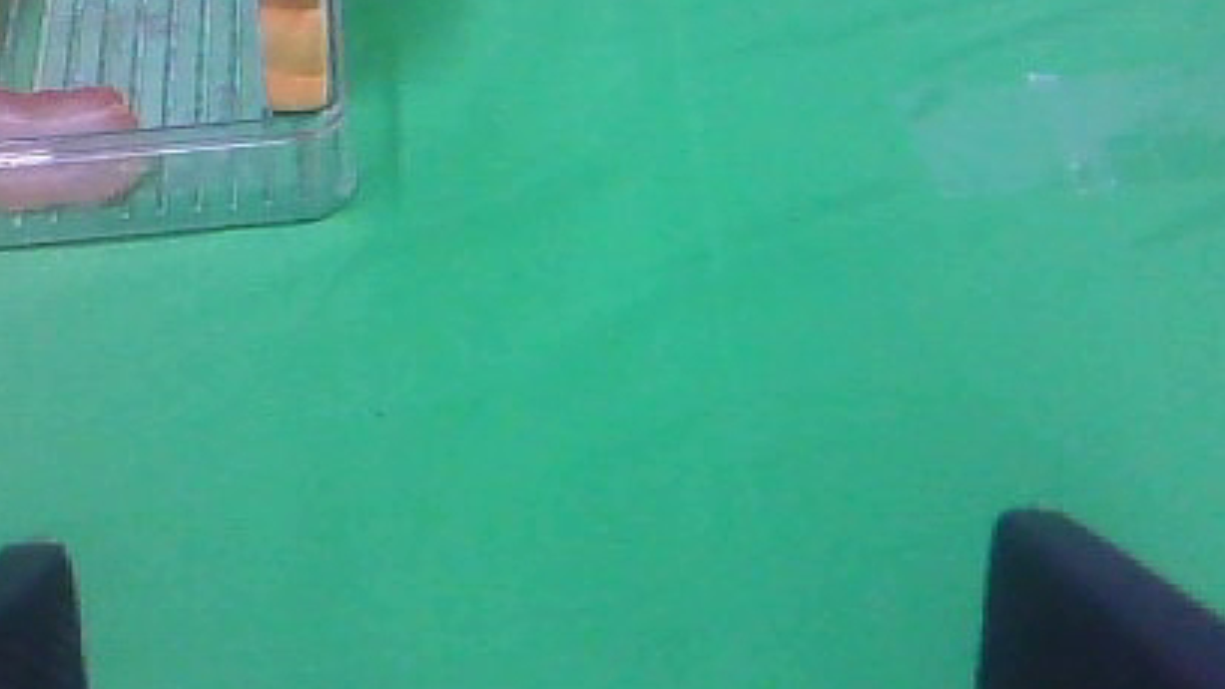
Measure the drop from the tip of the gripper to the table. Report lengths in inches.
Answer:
9.4
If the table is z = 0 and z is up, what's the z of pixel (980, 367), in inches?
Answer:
0.0
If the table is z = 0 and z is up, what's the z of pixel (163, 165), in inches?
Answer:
0.8
